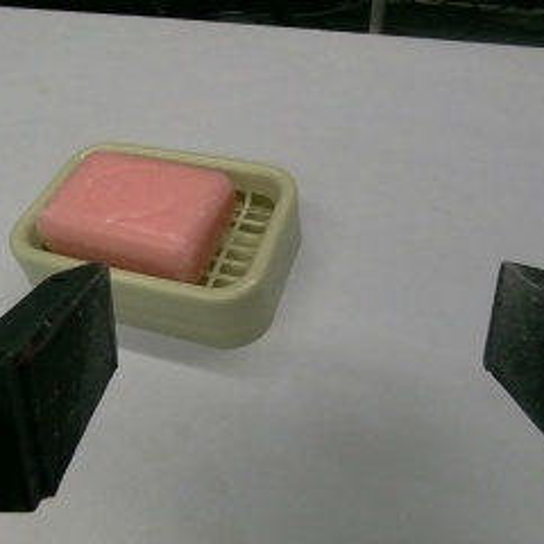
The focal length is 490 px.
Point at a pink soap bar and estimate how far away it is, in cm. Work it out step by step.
Pixel: (139, 211)
Opposite edges: (54, 194), (224, 232)
Size in pixels = √((224 - 54)² + (232 - 194)²) = 174 px
Real size ≈ 7.8 cm
Depth = focal length · real size / size in pixels = 490 · 7.8 / 174 = 22.0 cm
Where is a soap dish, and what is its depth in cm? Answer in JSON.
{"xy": [216, 311], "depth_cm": 19.7}
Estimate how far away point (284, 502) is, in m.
0.174
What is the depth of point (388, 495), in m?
0.173
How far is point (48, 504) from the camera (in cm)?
17.9
